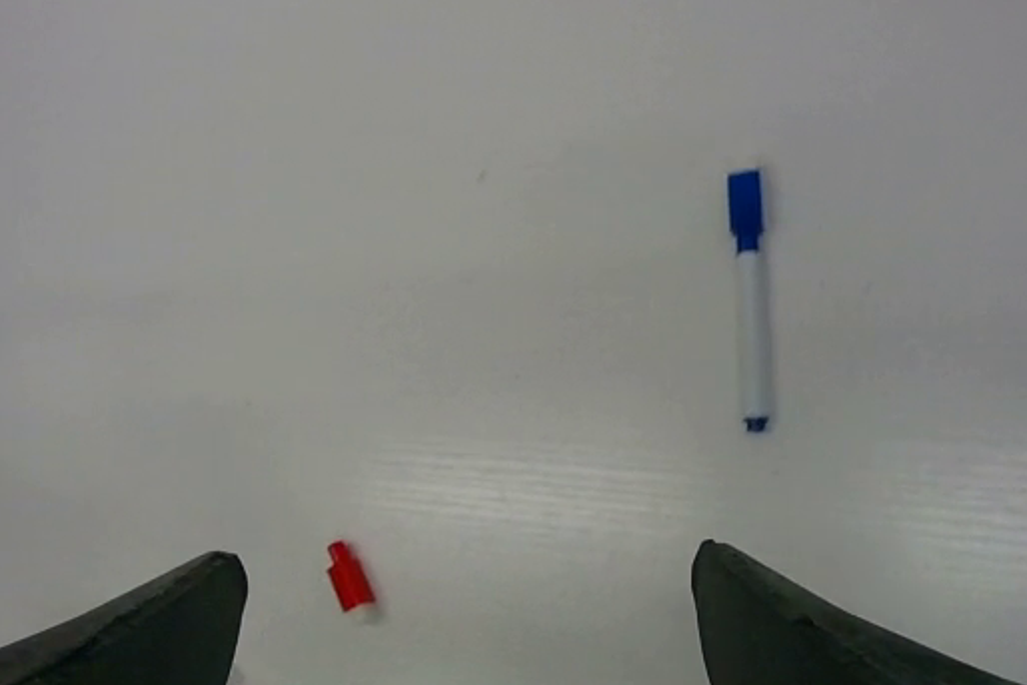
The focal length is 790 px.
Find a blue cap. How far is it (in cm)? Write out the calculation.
Pixel: (742, 184)
Opposite edges: (743, 172), (749, 250)
Size in pixels = √((749 − 743)² + (250 − 172)²) = 78 px
Real size ≈ 3.1 cm
Depth = focal length × real size ÷ size in pixels = 790 × 3.1 ÷ 78 = 31.4 cm
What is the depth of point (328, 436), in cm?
39.6
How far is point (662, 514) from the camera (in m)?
0.321
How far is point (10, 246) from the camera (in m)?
0.524
